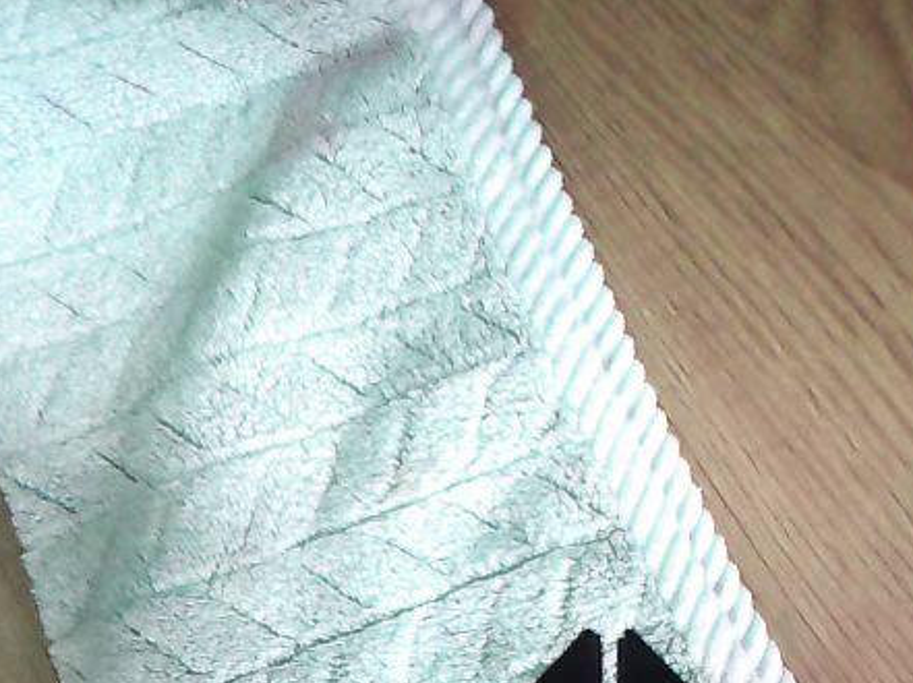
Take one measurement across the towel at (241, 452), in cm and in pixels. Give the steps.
Real size: about 13.8 cm
Endpoints: (14, 527), (622, 329)
Size in pixels = sqrt((622 - 14)^2 + (527 - 329)^2) = 639 px
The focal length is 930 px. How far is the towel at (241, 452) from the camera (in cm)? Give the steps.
Depth = focal length * real size / size in pixels = 930 * 13.8 / 639 = 20.1 cm
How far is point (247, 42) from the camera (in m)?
0.22
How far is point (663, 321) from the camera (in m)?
0.21
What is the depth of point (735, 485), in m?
0.20
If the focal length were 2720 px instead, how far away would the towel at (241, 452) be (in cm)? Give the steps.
Depth = focal length * real size / size in pixels = 2720 * 13.8 / 639 = 58.7 cm
